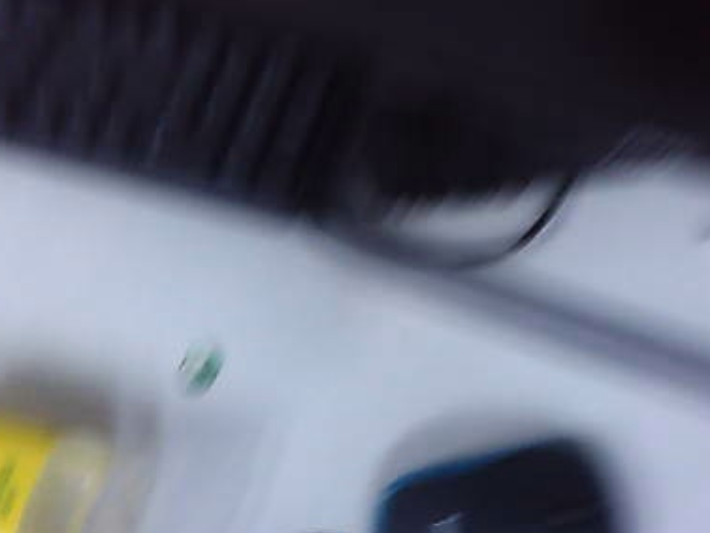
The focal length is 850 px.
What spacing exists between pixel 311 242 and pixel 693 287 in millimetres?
171

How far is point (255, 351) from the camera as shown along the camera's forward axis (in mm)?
386

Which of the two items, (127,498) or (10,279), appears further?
(10,279)

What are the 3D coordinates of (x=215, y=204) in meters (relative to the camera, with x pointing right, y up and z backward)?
(-0.066, 0.030, -0.413)

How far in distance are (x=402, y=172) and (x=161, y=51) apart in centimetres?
13.2

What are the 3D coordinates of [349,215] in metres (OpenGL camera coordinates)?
(-0.003, 0.023, -0.390)

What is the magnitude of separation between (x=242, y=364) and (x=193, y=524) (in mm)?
70

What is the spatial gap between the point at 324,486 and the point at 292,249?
0.355ft

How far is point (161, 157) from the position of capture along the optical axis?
395 mm

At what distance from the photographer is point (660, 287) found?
36.1 cm

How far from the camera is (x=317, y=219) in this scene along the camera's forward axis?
0.392 meters

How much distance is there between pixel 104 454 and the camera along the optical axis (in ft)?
1.152

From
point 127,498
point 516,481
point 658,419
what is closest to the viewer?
point 516,481

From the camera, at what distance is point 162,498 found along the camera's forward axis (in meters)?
0.372

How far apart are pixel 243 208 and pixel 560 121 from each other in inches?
6.09

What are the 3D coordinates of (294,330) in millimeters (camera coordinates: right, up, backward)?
(-27, -29, -386)

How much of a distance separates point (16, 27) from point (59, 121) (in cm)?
6.1

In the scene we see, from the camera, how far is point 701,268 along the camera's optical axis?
0.361 meters

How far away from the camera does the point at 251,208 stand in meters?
0.388

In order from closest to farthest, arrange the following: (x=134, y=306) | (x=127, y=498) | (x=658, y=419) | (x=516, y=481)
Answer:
(x=516, y=481) → (x=658, y=419) → (x=127, y=498) → (x=134, y=306)

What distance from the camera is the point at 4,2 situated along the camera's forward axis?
43.9cm

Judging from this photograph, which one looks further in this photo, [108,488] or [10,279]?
[10,279]
